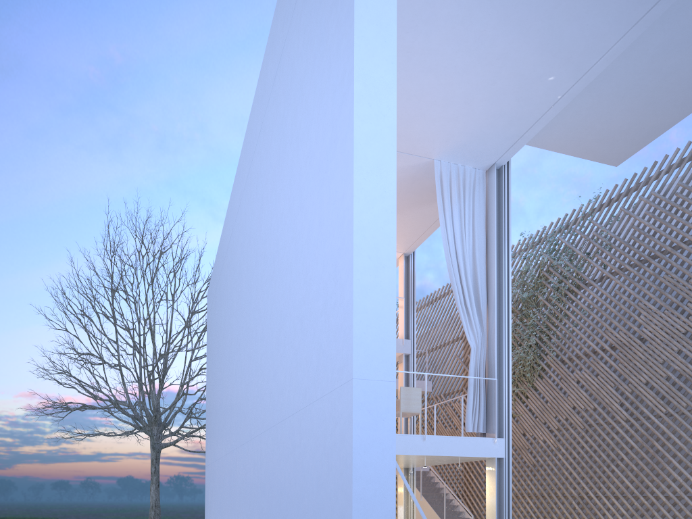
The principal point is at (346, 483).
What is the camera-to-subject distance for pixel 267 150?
13.7 ft

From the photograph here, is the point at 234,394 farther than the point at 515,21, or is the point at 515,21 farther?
the point at 234,394

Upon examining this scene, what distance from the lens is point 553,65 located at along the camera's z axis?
365cm

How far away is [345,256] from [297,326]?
87 centimetres

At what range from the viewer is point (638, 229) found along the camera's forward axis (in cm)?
548

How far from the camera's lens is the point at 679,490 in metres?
5.07

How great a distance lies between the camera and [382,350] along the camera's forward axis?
2.31 m

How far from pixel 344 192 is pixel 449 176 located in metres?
2.84

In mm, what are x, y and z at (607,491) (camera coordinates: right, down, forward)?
(2716, 89, 5767)

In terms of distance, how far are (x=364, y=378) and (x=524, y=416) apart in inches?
200

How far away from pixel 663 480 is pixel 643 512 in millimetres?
355

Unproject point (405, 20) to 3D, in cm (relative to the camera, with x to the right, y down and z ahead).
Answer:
(36, -275, 331)

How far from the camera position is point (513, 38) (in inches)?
135

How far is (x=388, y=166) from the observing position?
2.33 meters

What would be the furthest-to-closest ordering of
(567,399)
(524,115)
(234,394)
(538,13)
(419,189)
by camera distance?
(567,399) > (234,394) > (419,189) > (524,115) > (538,13)

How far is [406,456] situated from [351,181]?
2.54 metres

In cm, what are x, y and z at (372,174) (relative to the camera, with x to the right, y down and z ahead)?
(11, -128, 231)

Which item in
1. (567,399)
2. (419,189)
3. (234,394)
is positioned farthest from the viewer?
(567,399)

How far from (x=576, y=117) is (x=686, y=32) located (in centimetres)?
91

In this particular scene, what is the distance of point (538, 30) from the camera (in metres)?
3.37

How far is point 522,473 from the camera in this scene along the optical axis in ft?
22.6

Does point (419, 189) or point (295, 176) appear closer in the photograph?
point (295, 176)

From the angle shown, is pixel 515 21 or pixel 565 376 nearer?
pixel 515 21
